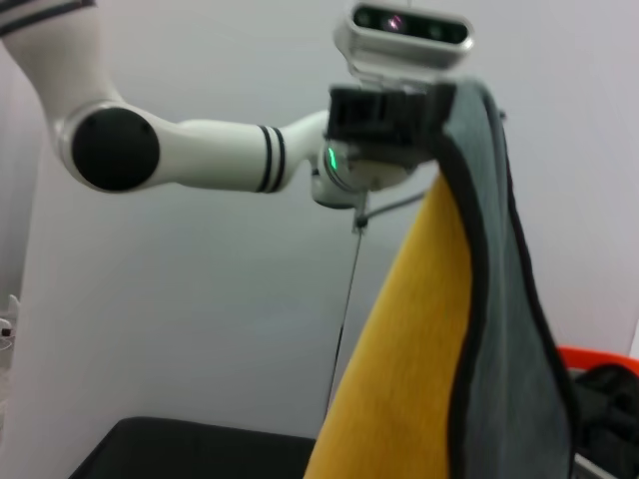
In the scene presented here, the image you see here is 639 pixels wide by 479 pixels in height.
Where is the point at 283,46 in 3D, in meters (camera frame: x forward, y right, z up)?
(0.747, -0.054, 0.240)

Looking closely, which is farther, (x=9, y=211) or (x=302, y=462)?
(x=9, y=211)

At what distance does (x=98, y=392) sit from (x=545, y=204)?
62.9 cm

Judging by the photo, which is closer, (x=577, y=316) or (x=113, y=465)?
(x=113, y=465)

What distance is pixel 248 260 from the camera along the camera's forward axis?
30.54 inches

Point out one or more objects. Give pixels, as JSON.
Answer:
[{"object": "towel", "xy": [419, 350]}]

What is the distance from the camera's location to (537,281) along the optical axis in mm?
815

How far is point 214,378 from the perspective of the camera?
0.791 metres

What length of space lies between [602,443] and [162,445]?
467 mm

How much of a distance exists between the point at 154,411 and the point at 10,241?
1810mm

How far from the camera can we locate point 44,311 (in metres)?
0.763

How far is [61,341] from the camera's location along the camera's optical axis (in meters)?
0.769

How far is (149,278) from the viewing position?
0.768m

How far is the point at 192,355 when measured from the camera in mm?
785

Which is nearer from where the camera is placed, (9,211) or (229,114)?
(229,114)

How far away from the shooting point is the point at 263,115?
0.754 m

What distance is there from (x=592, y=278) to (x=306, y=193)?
0.403 meters

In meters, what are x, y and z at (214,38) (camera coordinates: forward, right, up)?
(0.739, -0.137, 0.246)
